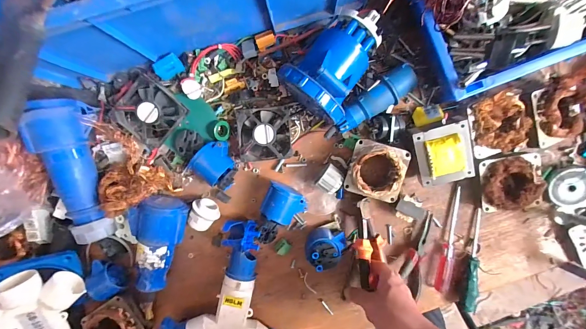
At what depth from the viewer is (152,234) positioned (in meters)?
0.430

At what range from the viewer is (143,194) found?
17.44 inches

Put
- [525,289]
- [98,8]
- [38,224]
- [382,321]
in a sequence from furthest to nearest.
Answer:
[525,289] > [38,224] > [382,321] > [98,8]

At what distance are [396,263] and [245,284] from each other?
246mm

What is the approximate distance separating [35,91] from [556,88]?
762 millimetres

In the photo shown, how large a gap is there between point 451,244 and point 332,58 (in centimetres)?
34.6

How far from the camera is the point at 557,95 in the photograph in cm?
38.7

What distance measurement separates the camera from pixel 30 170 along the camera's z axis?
415 millimetres

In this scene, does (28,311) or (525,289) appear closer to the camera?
(28,311)

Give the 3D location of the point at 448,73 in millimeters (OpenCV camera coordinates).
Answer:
(200, -117, 375)

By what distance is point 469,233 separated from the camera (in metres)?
0.470

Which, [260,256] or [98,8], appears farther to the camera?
[260,256]

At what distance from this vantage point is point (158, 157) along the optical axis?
0.472m

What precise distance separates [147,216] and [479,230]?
52.5 centimetres

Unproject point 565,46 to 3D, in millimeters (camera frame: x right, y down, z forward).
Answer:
(337, -146, 359)

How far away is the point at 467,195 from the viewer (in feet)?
1.528

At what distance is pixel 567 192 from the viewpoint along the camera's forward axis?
17.40 inches

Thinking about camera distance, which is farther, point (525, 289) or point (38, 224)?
point (525, 289)

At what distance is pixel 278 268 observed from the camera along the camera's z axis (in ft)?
1.600

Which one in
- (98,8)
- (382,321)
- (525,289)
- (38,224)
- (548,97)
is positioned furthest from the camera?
(525,289)

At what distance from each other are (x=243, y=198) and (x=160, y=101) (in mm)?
196

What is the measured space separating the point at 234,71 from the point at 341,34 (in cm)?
17.6

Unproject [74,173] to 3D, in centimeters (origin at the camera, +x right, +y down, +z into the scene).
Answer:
(-30.8, 1.2, 40.9)
